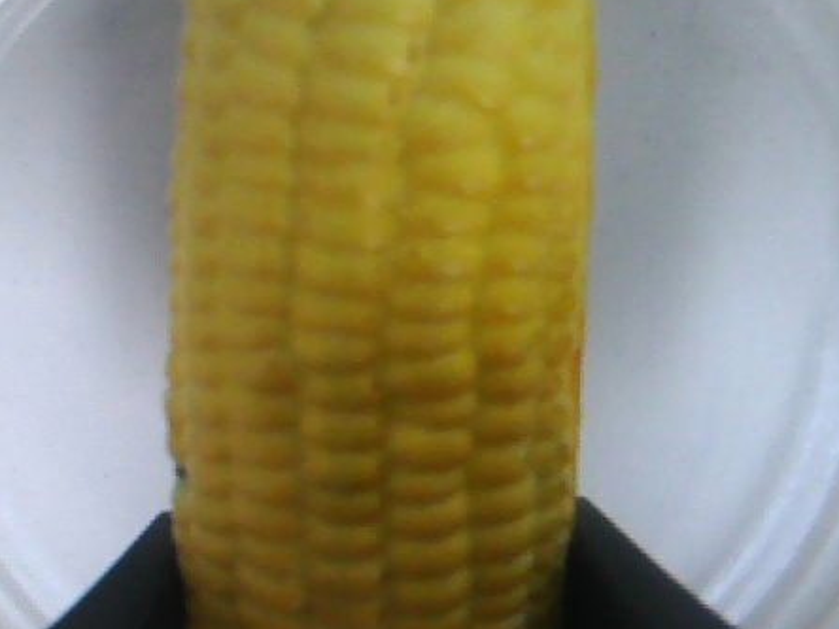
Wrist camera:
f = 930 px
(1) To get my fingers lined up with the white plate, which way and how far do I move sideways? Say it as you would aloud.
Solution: Seven centimetres right.
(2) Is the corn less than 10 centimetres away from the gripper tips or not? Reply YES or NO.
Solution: YES.
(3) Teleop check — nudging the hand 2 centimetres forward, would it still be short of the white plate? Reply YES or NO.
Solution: YES.
